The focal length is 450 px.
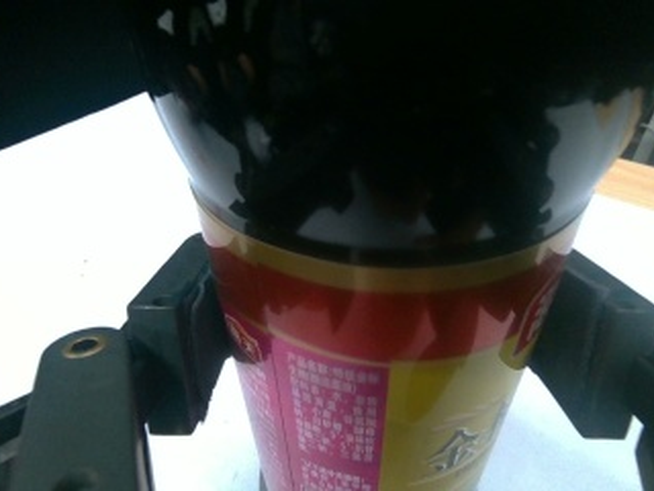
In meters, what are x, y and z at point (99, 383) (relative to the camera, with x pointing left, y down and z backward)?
(0.031, 0.019, -0.061)

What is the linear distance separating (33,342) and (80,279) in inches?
1.67

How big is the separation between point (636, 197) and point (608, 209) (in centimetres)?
6.2

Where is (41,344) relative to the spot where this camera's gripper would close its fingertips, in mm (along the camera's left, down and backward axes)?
(145, 40, -99)

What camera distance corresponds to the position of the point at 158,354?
2.92 inches

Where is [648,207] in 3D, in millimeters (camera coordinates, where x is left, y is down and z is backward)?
(-223, -26, -301)

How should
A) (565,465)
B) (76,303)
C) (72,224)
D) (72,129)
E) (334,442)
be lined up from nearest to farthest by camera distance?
(334,442) < (565,465) < (76,303) < (72,224) < (72,129)

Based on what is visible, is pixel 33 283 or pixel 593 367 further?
pixel 33 283

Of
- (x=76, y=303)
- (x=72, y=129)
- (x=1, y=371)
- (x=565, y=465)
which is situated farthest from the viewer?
(x=72, y=129)

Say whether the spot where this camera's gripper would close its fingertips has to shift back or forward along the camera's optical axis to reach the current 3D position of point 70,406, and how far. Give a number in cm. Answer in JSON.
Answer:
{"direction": "back", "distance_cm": 5.5}

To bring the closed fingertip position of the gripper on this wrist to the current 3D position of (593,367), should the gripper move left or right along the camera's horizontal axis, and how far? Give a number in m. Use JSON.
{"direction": "right", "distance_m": 0.035}

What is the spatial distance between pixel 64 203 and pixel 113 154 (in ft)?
0.222

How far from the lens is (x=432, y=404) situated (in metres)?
0.067

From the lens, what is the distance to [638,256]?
23.8 centimetres

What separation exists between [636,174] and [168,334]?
0.375 meters

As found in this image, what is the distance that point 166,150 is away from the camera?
353 mm

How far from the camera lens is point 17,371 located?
0.657 feet

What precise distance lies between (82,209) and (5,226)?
47 mm

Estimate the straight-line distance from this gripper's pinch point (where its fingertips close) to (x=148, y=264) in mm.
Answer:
178

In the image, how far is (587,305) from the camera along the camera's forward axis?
77mm

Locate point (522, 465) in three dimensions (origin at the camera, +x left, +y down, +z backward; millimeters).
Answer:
(-71, 80, -158)

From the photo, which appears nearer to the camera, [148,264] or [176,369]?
[176,369]

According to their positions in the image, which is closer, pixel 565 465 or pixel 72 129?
pixel 565 465

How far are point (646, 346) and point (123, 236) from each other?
0.877 feet

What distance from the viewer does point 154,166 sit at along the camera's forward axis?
1.100 ft

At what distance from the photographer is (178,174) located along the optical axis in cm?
32.5

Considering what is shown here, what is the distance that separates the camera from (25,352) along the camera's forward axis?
208 millimetres
